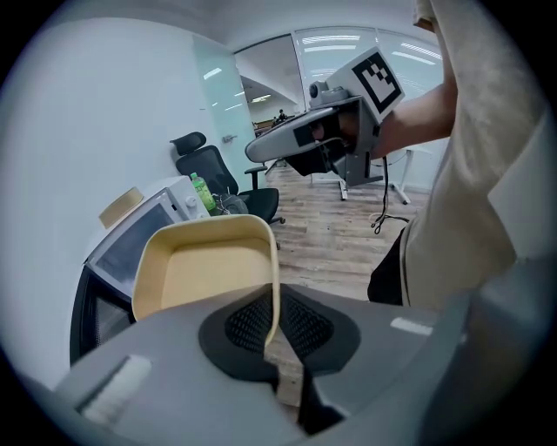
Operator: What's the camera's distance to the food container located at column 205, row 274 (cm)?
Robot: 15 centimetres
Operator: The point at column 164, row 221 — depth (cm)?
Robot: 42 centimetres
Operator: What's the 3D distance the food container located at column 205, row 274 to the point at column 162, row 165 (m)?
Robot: 1.14 metres
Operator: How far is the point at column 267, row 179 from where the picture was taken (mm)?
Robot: 2608 millimetres
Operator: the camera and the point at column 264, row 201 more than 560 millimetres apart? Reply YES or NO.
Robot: YES
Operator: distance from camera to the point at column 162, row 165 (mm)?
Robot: 779 millimetres
